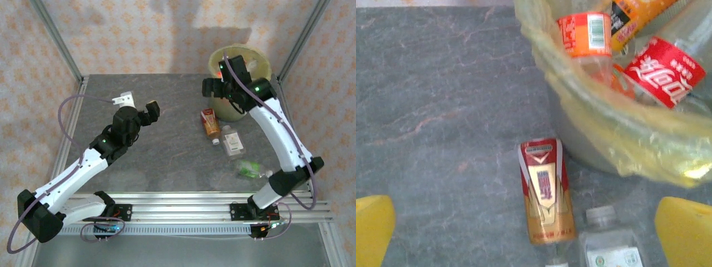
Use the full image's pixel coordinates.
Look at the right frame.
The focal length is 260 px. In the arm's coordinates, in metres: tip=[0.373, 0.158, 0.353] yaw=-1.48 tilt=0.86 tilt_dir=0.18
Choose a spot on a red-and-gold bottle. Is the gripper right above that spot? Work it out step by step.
Red-and-gold bottle: pixel (545, 189)
Going straight down, the gripper lands at: (548, 218)
Offset right in the picture ≈ -0.003 m
Offset up in the picture ≈ 0.037 m
Picture right, in the arm's axes = (cos(yaw), sin(yaw)) = (cos(-1.48), sin(-1.48)) = (0.091, -0.996)
Picture up, in the arm's axes = (-sin(yaw), cos(yaw)) = (0.996, 0.091)
Move = offset right × picture right + offset up × picture up = -0.003 × (0.091, -0.996) + 0.037 × (0.996, 0.091) = (0.037, 0.006) m
Goal = tip + move = (0.373, 0.158) + (0.037, 0.006) = (0.410, 0.164) m
Length of the move = √(0.037² + 0.006²) = 0.037 m
Lined up (within 0.02 m)? 0.037 ≥ 0.02, so no
